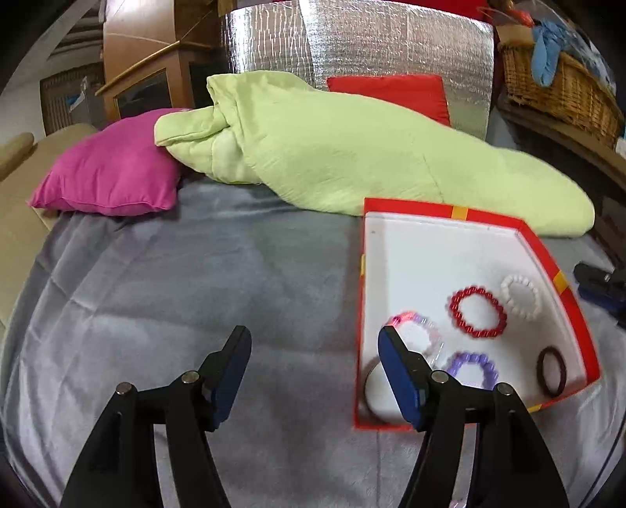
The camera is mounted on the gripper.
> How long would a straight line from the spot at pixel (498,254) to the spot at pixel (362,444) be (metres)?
0.272
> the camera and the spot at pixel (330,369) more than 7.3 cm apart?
yes
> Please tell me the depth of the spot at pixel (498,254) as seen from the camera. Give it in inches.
9.5
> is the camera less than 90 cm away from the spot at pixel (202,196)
yes
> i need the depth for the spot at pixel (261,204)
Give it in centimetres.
37.3
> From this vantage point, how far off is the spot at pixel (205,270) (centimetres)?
27.2
